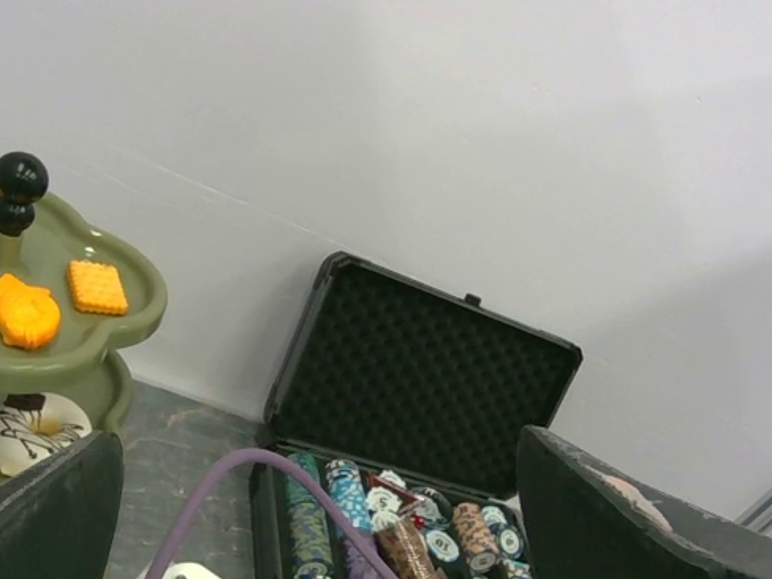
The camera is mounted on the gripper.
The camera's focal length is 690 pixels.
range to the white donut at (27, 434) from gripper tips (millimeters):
343
